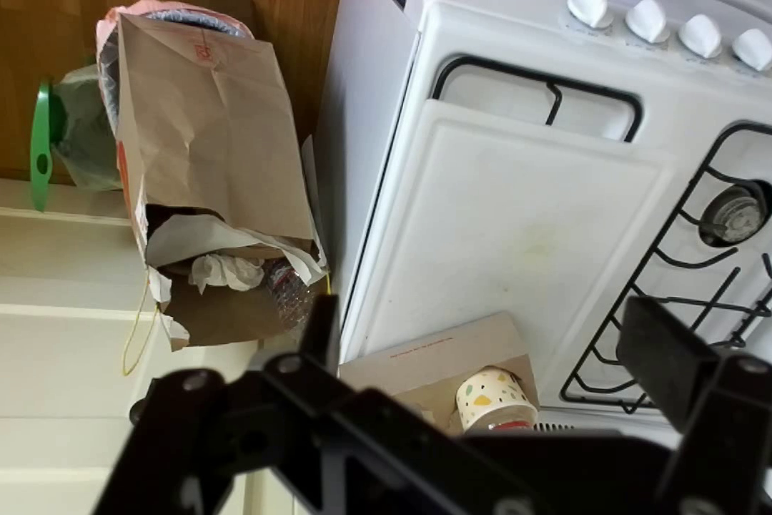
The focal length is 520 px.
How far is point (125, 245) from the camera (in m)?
1.273
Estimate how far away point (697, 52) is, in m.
0.509
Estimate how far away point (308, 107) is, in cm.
106.3
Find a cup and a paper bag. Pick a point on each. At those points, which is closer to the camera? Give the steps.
Cup: at (487, 395), depth ≈ 56.0 cm
Paper bag: at (219, 143), depth ≈ 67.0 cm
Compare the depths: 56.0 < 67.0
Closer: cup
